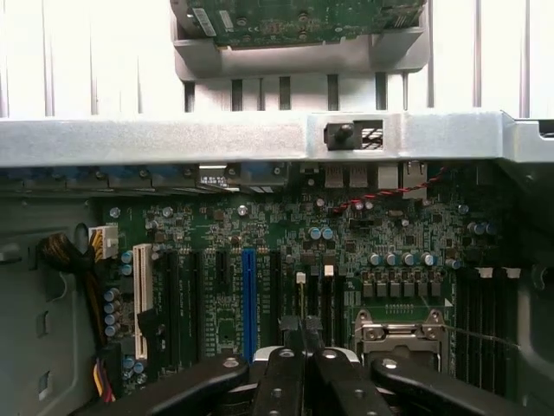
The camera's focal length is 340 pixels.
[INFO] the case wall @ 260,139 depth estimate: 11 cm
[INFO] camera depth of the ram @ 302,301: 26 cm
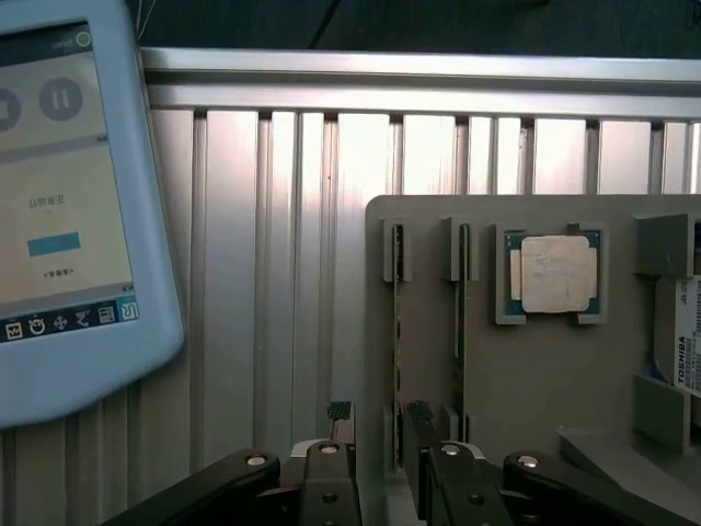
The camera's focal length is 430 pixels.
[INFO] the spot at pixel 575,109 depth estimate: 26 cm
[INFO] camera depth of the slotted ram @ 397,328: 23 cm
